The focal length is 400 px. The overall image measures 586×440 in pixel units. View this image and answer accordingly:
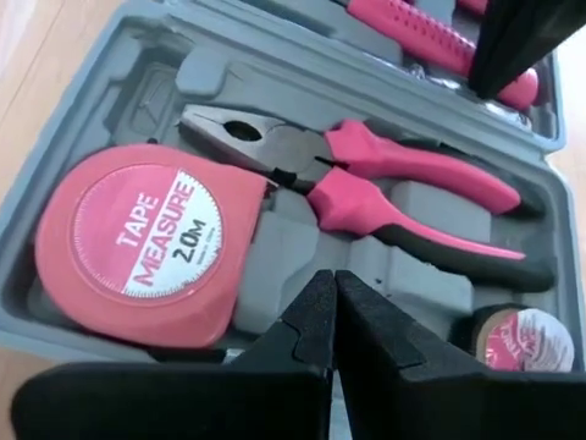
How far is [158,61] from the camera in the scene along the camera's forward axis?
14.6 centimetres

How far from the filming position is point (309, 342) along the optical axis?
66mm

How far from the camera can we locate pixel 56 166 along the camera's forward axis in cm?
12.1

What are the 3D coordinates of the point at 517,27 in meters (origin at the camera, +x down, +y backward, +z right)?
(-0.077, -0.158, 0.090)

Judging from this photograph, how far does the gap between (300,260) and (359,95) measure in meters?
0.073

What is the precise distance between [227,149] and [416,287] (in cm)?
7.8

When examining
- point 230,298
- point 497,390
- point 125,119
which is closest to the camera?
point 497,390

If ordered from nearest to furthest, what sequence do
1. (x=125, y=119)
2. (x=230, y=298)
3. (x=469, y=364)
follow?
1. (x=469, y=364)
2. (x=230, y=298)
3. (x=125, y=119)

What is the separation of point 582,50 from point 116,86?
0.987ft

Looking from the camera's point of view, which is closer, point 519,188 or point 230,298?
point 230,298

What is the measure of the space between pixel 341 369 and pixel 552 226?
4.89 inches

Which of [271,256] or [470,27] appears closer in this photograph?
[271,256]

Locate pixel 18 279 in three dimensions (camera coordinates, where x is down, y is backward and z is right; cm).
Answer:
(1.7, -11.0, -7.8)

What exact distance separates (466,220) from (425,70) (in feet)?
0.241

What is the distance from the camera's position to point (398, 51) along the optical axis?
0.179m

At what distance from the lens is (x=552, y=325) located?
0.132m

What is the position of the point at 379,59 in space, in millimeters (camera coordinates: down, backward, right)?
(-70, -172, 37)

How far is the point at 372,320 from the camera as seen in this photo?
75 millimetres

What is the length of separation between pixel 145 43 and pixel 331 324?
0.124m

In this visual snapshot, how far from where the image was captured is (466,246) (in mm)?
140

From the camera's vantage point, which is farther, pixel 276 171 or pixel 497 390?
pixel 276 171

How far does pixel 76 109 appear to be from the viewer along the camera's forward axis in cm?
12.7

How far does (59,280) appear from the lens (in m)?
0.102
